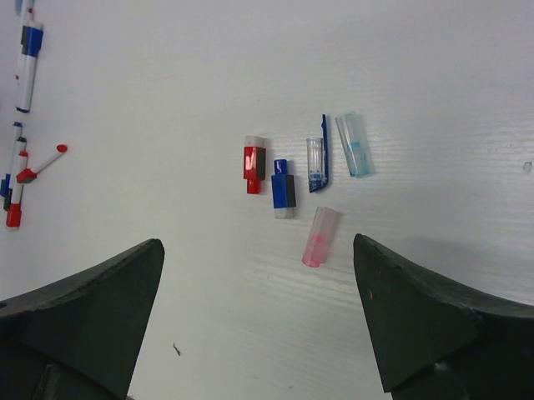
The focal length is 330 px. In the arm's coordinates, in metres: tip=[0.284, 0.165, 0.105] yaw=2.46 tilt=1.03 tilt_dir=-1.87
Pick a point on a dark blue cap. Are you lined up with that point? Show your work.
Dark blue cap: at (280, 164)
Going straight down, the gripper lands at: (319, 236)
Error right in the picture ≈ -0.024 m
Error up in the picture ≈ 0.047 m
Picture right, in the arm's axes = (cos(yaw), sin(yaw)) = (cos(2.46), sin(2.46)) = (-0.777, 0.630)
Picture up, in the arm's axes = (-sin(yaw), cos(yaw)) = (-0.630, -0.777)
Move = error right × picture right + error up × picture up = -0.024 × (-0.777, 0.630) + 0.047 × (-0.630, -0.777) = (-0.011, -0.052) m
New position = tip + move = (0.284, 0.165) + (-0.011, -0.052) = (0.273, 0.113) m
Distance to move = √((-0.011)² + (-0.052)²) = 0.053 m
Lined up (within 0.02 m)? 0.053 ≥ 0.02, so no
